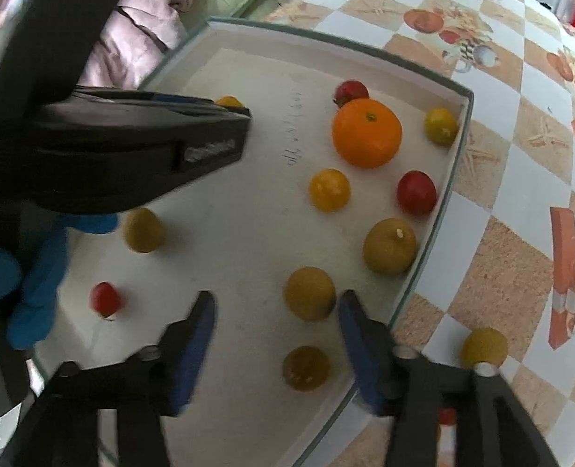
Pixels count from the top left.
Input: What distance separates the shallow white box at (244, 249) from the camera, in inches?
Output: About 6.1 in
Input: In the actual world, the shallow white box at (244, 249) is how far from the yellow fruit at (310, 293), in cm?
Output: About 4.7 cm
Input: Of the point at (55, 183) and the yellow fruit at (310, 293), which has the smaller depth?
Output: The point at (55, 183)
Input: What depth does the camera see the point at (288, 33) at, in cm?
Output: About 16.6 cm
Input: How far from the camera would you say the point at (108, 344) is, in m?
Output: About 0.150 m
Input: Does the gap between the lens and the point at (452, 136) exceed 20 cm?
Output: No
